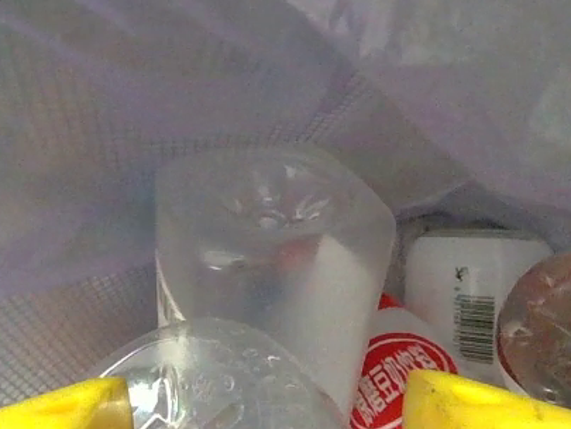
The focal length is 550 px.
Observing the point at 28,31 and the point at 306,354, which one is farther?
the point at 306,354

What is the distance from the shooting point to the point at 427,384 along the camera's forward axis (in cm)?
8.6

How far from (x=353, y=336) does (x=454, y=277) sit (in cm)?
8.8

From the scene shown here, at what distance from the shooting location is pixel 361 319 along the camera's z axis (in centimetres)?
16.4

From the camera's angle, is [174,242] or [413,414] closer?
[413,414]

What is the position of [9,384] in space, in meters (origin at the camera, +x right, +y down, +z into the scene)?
(-0.084, 0.051, 0.164)

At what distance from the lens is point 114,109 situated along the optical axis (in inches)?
4.56

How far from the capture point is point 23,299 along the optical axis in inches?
6.04

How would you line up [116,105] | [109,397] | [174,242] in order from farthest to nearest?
1. [174,242]
2. [116,105]
3. [109,397]

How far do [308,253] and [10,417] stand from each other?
0.09 m

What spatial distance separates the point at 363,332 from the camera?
167 millimetres

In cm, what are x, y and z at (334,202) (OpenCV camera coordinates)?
(1.3, -0.3, 15.1)

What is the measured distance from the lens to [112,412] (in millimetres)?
83

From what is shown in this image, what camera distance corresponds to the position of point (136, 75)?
106mm

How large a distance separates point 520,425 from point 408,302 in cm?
17.4

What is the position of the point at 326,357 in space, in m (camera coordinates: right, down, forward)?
(0.012, 0.041, 0.159)

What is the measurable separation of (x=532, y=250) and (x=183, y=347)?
0.15 m

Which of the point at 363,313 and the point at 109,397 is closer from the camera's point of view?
the point at 109,397

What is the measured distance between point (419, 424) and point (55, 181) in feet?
0.32

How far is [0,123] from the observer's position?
10.7cm

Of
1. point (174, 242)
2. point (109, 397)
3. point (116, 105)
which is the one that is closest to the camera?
point (109, 397)

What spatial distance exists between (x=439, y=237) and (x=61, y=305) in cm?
15.6

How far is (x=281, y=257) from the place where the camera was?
0.476 ft
